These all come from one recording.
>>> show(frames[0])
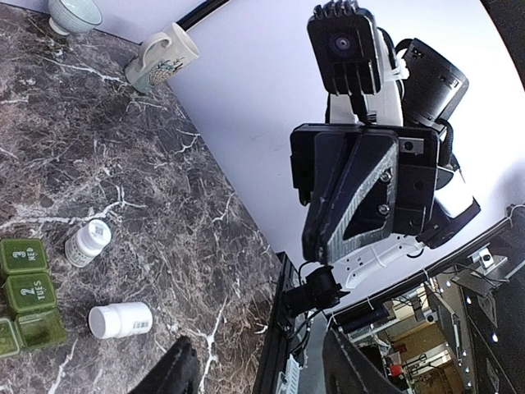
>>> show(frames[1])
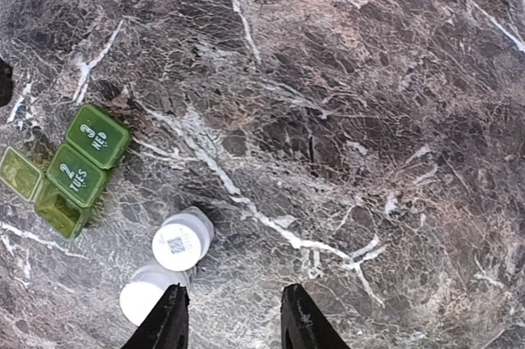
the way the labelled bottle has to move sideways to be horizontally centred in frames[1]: right.
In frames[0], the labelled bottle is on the left.
